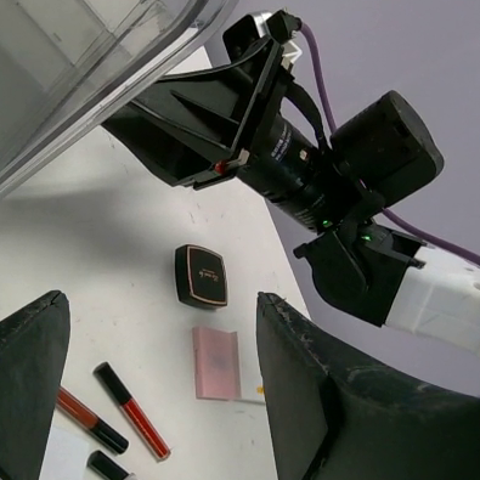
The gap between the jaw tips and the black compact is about 37.2 centimetres.
